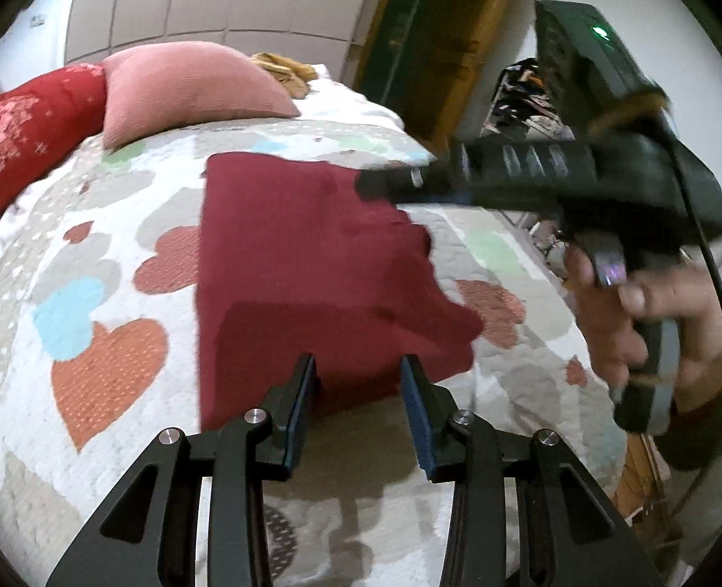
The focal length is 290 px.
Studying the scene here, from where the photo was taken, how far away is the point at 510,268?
348mm

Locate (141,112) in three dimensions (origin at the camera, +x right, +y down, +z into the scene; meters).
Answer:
(-0.339, -0.282, 0.288)

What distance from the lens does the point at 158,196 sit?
272mm

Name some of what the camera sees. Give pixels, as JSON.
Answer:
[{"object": "shared maroon garment", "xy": [313, 264]}, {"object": "quilt", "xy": [87, 250]}]

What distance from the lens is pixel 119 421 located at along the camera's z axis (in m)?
0.123

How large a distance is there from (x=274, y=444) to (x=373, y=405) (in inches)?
4.99

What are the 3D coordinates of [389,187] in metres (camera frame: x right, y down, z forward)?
(0.017, -0.061, 0.161)

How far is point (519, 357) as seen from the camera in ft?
0.830

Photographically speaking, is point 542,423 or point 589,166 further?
point 542,423

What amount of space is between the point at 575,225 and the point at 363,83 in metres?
3.021

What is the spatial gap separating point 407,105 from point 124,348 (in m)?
3.367

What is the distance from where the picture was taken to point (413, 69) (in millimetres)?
2260

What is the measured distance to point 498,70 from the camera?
1.552 m

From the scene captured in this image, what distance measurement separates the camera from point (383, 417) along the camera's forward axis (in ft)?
0.600

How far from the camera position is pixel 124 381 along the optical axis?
0.462 feet

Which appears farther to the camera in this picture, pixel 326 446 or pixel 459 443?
pixel 326 446

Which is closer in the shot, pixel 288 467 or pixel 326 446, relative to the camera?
pixel 288 467

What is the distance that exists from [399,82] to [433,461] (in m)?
3.243
